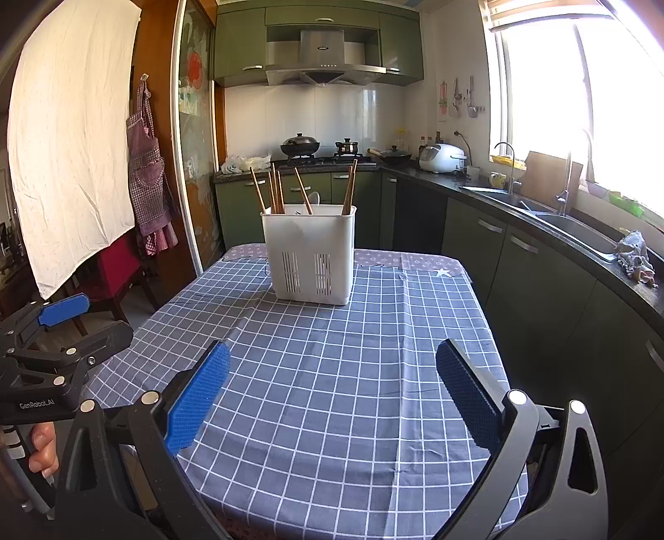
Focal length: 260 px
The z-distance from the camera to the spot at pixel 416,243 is 1.49 meters.
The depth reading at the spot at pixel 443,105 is 1.62 meters.
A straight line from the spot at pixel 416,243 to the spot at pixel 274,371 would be 1.36 meters long.
